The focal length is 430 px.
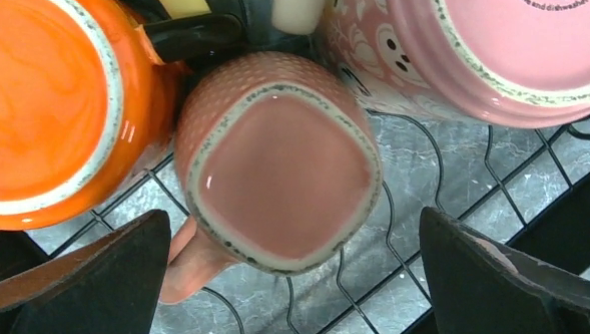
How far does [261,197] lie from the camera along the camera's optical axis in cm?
11.9

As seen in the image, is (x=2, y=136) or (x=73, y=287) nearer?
(x=73, y=287)

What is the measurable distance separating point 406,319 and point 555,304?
0.715ft

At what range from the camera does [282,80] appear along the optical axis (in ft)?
0.38

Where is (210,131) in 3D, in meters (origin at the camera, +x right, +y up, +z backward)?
(-0.022, 0.009, -0.115)

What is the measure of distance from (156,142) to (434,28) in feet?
0.33

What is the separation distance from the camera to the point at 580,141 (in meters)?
0.27

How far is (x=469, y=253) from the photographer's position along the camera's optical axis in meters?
0.10

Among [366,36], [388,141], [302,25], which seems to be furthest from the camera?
[388,141]

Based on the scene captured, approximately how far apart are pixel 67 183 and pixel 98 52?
0.04 m

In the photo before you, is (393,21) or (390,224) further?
(390,224)

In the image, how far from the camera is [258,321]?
0.857 feet

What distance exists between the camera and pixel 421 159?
0.26 m

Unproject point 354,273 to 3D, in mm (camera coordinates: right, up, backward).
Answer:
(36, -65, -265)

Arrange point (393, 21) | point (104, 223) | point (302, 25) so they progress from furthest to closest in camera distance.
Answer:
point (104, 223), point (302, 25), point (393, 21)

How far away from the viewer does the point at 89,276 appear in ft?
0.30

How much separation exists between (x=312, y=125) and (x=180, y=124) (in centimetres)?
5.1

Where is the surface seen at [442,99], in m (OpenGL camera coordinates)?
(0.040, 0.018, -0.118)

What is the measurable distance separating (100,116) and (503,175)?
23.5cm

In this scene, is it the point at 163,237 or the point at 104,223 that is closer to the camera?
the point at 163,237

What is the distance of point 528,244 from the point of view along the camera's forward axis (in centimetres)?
23.8

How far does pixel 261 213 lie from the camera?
119 mm

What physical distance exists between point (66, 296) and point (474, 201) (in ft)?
0.79
